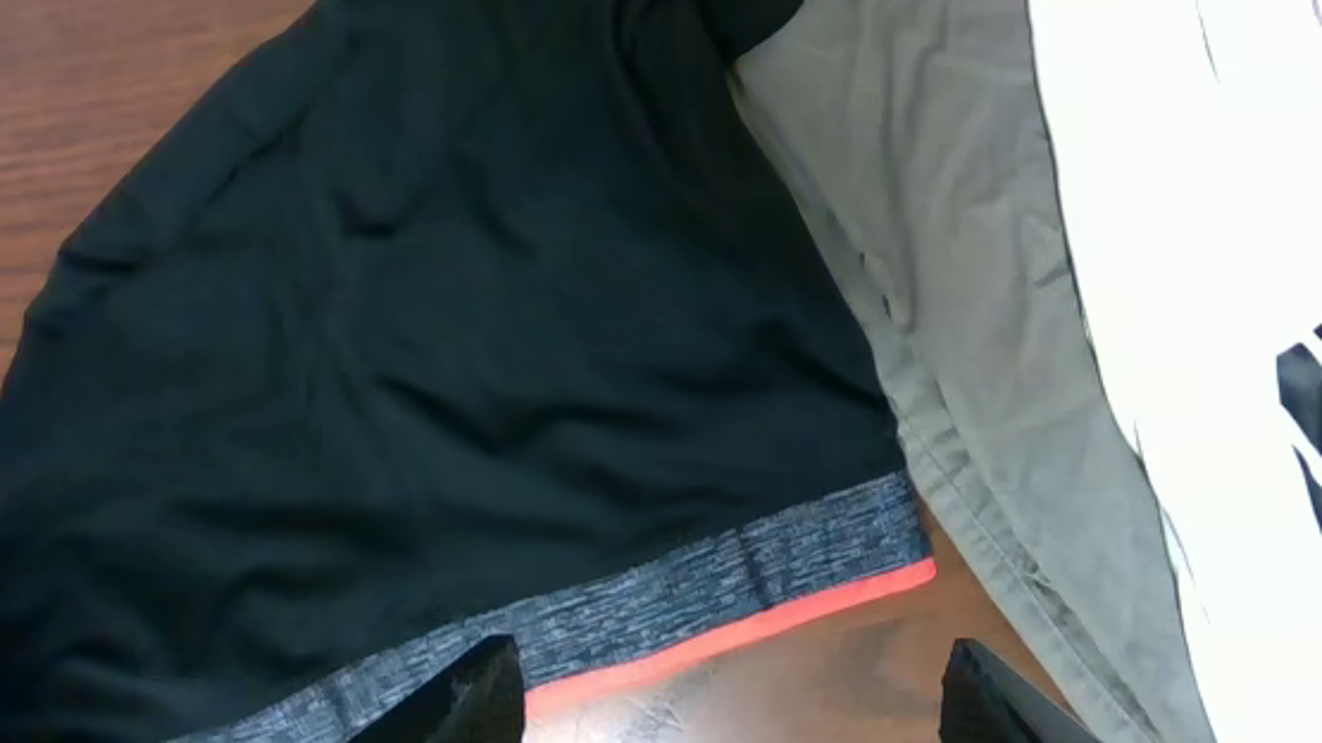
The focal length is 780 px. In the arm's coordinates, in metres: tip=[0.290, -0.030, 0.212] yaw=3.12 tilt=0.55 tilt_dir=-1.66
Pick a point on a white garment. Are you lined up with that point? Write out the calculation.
White garment: pixel (1235, 96)
Going straight down, the gripper lands at: (714, 565)
Error right in the image ≈ 0.216 m
Error up in the image ≈ 0.196 m
Image right, in the arm's axes = (cos(yaw), sin(yaw)) = (cos(3.12), sin(3.12)) = (-1.000, 0.022)
Image up, in the arm's axes = (-sin(yaw), cos(yaw)) = (-0.022, -1.000)
Move = error right × image right + error up × image up = 0.216 × (-1.000, 0.022) + 0.196 × (-0.022, -1.000) = (-0.220, -0.191) m
New position = tip + move = (0.290, -0.030) + (-0.220, -0.191) = (0.070, -0.221) m
Length of the move = √((-0.220)² + (-0.191)²) = 0.291 m
Lined up (within 0.02 m)? 0.291 ≥ 0.02, so no
